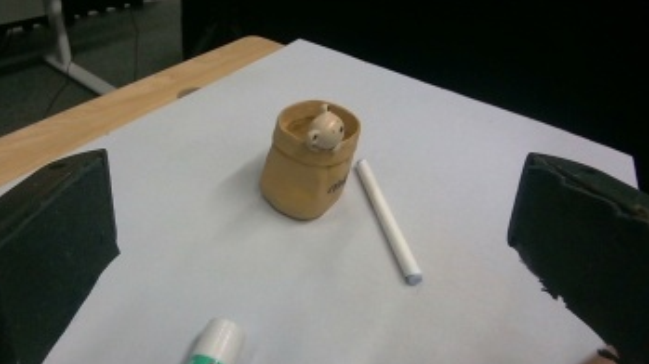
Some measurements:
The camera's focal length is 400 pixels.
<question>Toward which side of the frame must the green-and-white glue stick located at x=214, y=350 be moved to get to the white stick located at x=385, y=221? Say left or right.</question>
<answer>Right</answer>
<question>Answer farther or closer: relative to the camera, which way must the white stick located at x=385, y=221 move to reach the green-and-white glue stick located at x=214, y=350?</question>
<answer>Closer</answer>
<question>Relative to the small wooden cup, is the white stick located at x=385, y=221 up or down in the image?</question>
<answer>Down</answer>
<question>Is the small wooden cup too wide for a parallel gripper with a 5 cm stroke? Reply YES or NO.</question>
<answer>YES</answer>
